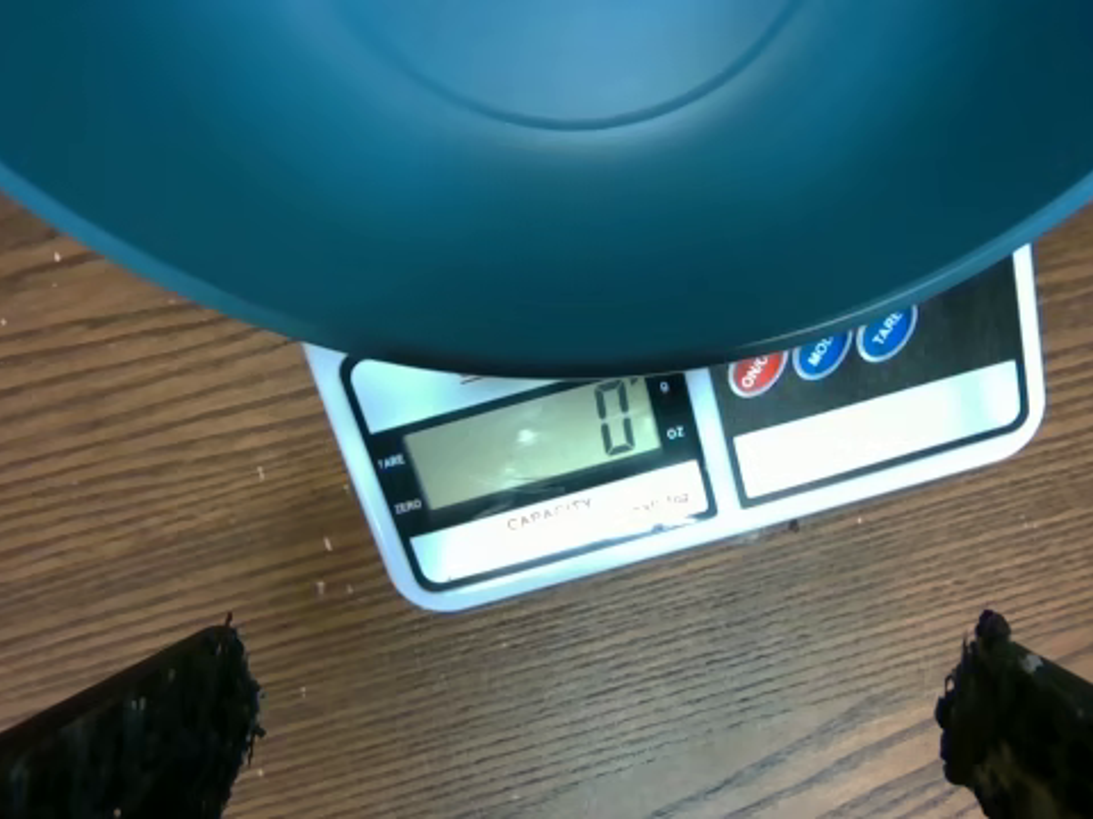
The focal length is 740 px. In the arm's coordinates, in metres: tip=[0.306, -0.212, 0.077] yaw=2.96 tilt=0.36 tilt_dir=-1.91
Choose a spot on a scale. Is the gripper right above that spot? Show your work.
Scale: at (536, 481)
Spot straight below the gripper: (594, 533)
Gap right in the picture ≈ -0.013 m
Gap up in the picture ≈ 0.012 m
Picture right, in the arm's axes = (cos(yaw), sin(yaw)) = (cos(2.96), sin(2.96)) = (-0.984, 0.181)
Picture up, in the arm's axes = (-sin(yaw), cos(yaw)) = (-0.181, -0.984)
Move = gap right × picture right + gap up × picture up = -0.013 × (-0.984, 0.181) + 0.012 × (-0.181, -0.984) = (0.011, -0.014) m
New position = tip + move = (0.306, -0.212) + (0.011, -0.014) = (0.317, -0.226) m
Distance to move = √(0.011² + (-0.014)²) = 0.018 m
Lined up (within 0.02 m)? 0.018 < 0.02, so yes
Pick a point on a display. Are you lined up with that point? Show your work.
Display: at (581, 428)
Spot straight below the gripper: (594, 533)
Gap right in the picture ≈ -0.003 m
Gap up in the picture ≈ 0.024 m
Picture right, in the arm's axes = (cos(yaw), sin(yaw)) = (cos(2.96), sin(2.96)) = (-0.984, 0.181)
Picture up, in the arm's axes = (-sin(yaw), cos(yaw)) = (-0.181, -0.984)
Move = gap right × picture right + gap up × picture up = -0.003 × (-0.984, 0.181) + 0.024 × (-0.181, -0.984) = (-0.001, -0.024) m
New position = tip + move = (0.306, -0.212) + (-0.001, -0.024) = (0.305, -0.236) m
Distance to move = √((-0.001)² + (-0.024)²) = 0.024 m
Lined up (within 0.02 m)? 0.024 ≥ 0.02, so no
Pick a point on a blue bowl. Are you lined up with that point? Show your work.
Blue bowl: at (474, 185)
Spot straight below the gripper: (594, 533)
Gap right in the picture ≈ -0.023 m
Gap up in the picture ≈ 0.070 m
Picture right, in the arm's axes = (cos(yaw), sin(yaw)) = (cos(2.96), sin(2.96)) = (-0.984, 0.181)
Picture up, in the arm's axes = (-sin(yaw), cos(yaw)) = (-0.181, -0.984)
Move = gap right × picture right + gap up × picture up = -0.023 × (-0.984, 0.181) + 0.070 × (-0.181, -0.984) = (0.010, -0.073) m
New position = tip + move = (0.306, -0.212) + (0.010, -0.073) = (0.316, -0.285) m
Distance to move = √(0.010² + (-0.073)²) = 0.074 m
Lined up (within 0.02 m)? 0.074 ≥ 0.02, so no
